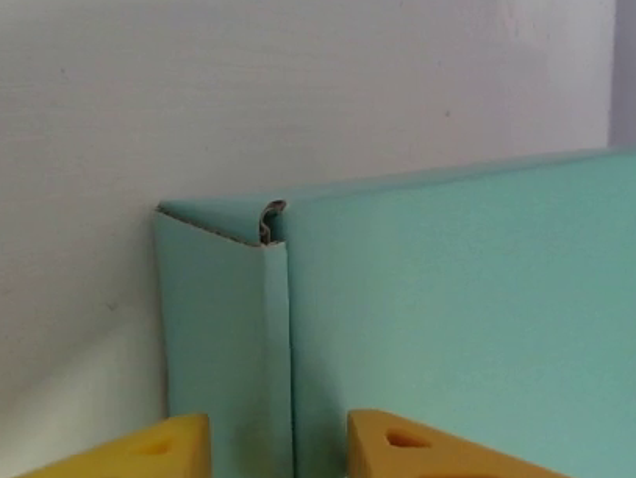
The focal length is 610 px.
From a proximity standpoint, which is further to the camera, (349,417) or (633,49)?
(633,49)

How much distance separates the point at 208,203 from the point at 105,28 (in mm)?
34

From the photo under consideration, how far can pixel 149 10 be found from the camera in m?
0.106

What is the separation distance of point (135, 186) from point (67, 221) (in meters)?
0.015

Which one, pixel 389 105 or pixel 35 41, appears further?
pixel 389 105

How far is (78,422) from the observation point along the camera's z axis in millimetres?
101

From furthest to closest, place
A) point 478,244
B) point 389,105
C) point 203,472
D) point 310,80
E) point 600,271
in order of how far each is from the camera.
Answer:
point 389,105 → point 310,80 → point 600,271 → point 478,244 → point 203,472

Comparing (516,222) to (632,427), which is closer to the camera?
(516,222)

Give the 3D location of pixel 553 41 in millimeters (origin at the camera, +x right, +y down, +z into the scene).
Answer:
(144, -121, 383)

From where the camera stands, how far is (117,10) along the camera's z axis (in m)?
0.100

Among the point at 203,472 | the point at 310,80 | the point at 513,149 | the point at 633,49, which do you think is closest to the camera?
the point at 203,472

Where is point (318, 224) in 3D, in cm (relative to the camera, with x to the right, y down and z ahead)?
(0.0, -0.2, 8.9)

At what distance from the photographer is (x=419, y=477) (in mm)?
72

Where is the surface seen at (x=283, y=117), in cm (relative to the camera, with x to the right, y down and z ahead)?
(-0.8, -2.9, 14.5)

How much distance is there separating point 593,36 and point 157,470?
519 mm

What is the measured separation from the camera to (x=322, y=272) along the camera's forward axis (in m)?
0.090

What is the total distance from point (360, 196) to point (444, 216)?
18 mm

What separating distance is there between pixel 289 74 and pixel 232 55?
0.022 meters

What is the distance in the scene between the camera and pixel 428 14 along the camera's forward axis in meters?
0.216

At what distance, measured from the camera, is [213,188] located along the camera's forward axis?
0.125m

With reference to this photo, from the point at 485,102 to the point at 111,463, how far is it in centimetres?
24.5

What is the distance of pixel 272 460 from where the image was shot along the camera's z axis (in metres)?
0.089

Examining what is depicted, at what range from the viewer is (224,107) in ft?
0.413
